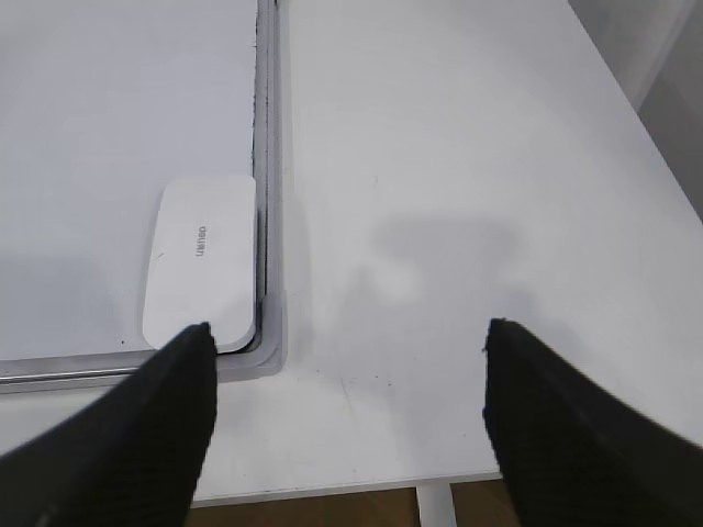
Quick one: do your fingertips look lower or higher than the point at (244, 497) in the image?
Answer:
higher
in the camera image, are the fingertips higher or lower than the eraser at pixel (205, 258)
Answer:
lower
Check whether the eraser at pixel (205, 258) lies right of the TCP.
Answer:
no
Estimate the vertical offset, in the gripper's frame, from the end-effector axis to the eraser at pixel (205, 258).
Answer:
down: 2.6 in
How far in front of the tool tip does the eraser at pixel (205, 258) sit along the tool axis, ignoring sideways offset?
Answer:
7.5 in
